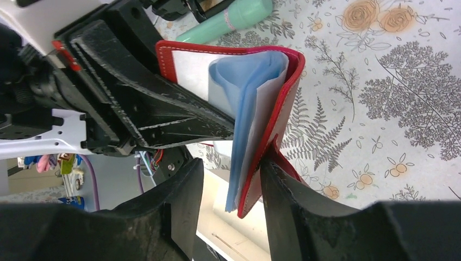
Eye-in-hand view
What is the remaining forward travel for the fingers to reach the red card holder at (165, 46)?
5.3 centimetres.
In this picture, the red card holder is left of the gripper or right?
Left.
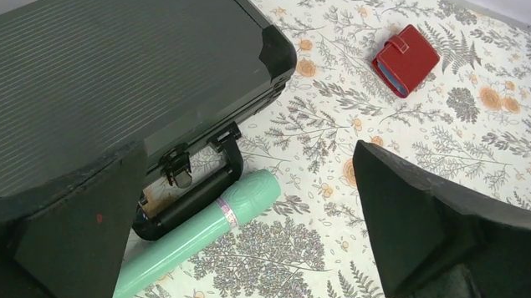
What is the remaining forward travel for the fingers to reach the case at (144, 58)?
17.6 centimetres.
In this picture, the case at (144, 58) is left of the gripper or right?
Left.
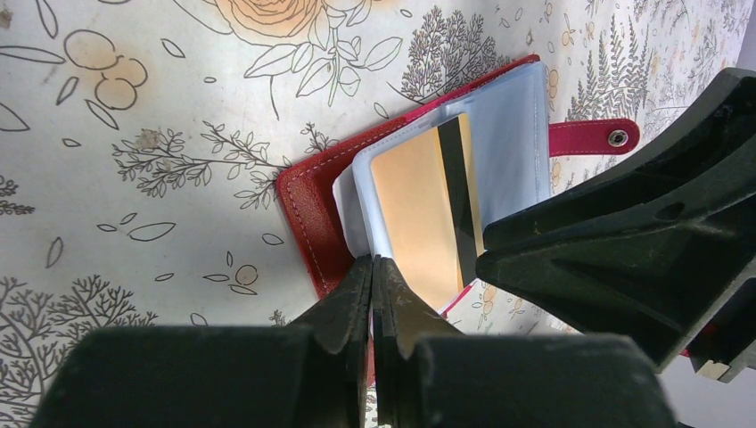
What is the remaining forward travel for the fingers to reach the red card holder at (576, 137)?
9.2 centimetres.
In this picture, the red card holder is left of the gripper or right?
Right.
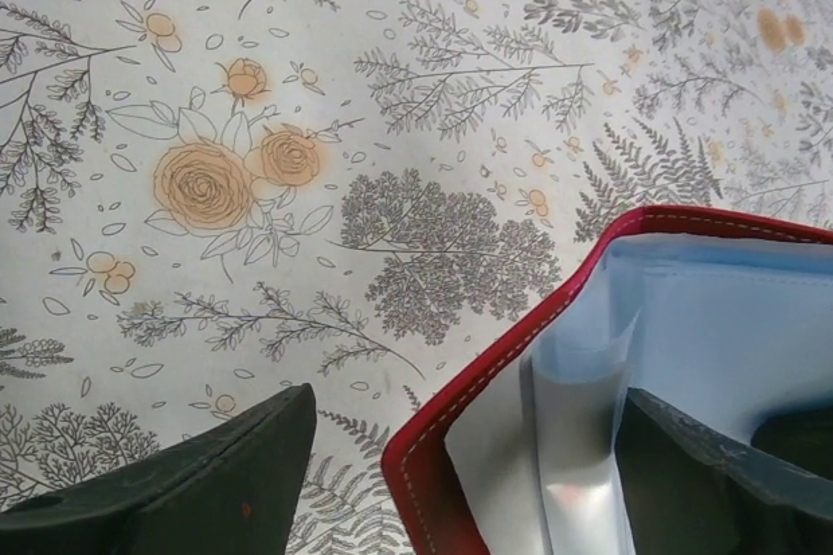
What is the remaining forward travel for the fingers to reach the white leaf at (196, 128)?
14.3 centimetres.
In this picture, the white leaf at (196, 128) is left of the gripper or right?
Left.
